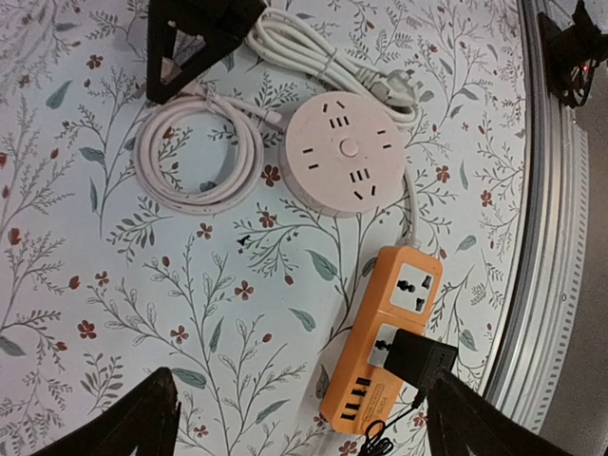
1. What's the along-axis gap between the gripper tips and the black adapter, in m? Return JSON.
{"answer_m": 0.078}
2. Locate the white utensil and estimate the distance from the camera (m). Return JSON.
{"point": null, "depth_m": null}
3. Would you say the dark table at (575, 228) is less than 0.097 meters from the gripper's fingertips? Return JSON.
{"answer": null}
